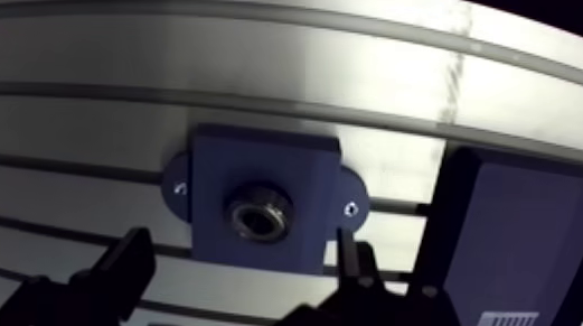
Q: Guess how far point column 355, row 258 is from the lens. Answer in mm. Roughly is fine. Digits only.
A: 139
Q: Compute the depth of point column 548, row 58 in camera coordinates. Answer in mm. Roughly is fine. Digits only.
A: 209
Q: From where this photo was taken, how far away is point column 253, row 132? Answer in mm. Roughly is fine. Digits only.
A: 225
